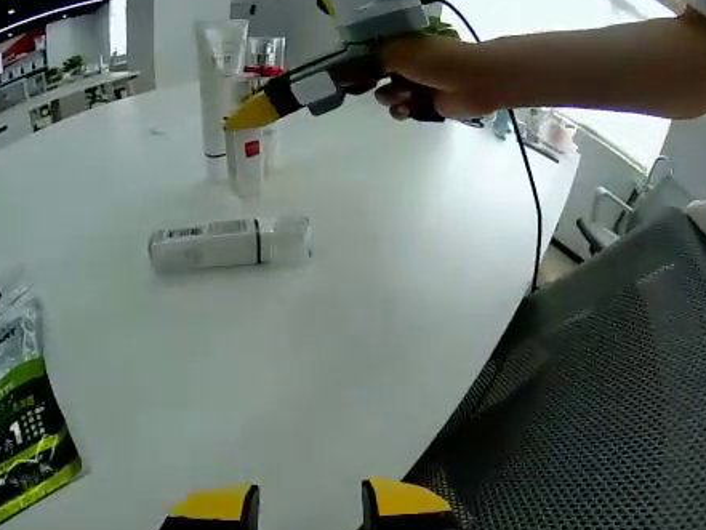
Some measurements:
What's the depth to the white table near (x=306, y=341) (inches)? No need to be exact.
8 inches.
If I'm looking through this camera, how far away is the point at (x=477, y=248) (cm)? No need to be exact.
33 centimeters.
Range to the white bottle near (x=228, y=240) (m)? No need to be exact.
0.23 meters.
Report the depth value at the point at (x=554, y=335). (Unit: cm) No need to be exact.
22 centimeters.
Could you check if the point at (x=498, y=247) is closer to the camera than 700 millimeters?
Yes.
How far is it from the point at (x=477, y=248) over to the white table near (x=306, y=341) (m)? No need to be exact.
0.21 meters.
